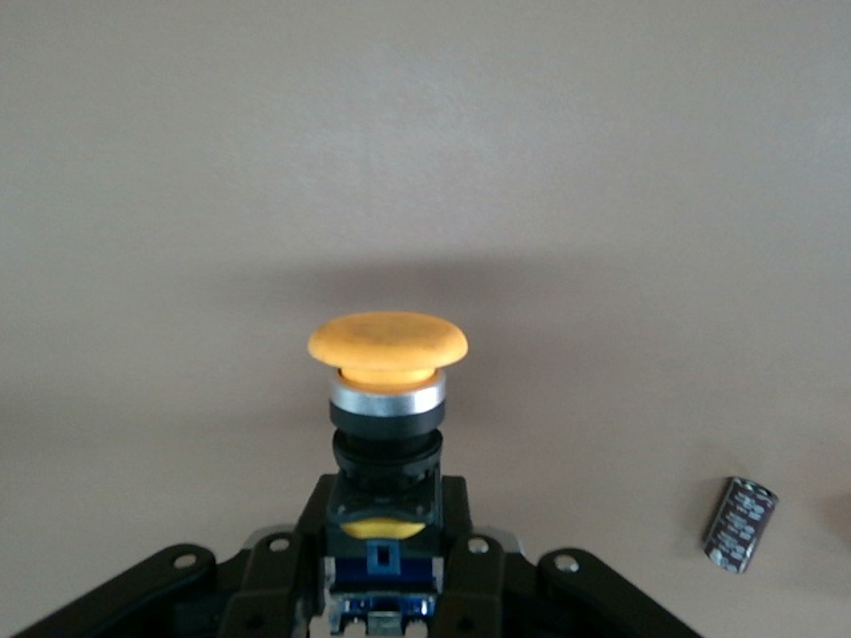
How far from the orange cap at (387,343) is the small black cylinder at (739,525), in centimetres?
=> 35.2
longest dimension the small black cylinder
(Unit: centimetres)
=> 6.5
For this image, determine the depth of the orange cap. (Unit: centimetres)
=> 13.5
